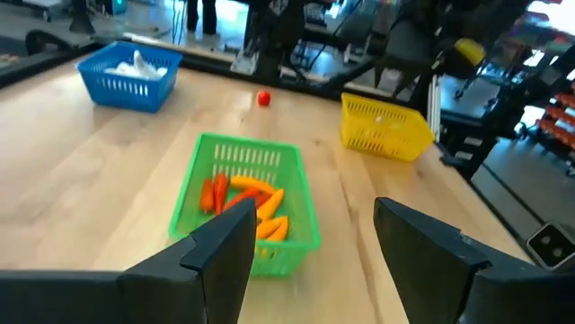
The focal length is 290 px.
Tool tip moves 510 millimeters along its heading. Still short of the blue basket at x=120, y=91 afterwards? Answer in JSON. -> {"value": false}
Work out how much the end effector should move sideways and vertically to point at the blue basket at x=120, y=91. Report lengths in millimeters. Answer in JSON. Use signs: + is right and down. -> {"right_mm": -255, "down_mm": -13}
Relative to my gripper, is the green basket at x=264, y=160 on the left or the right? Answer in JSON. -> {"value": "left"}
By how much should the gripper move forward to bring its tips level with the green basket at x=264, y=160? Report lengths in millimeters. Answer in JSON. -> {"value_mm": 225}
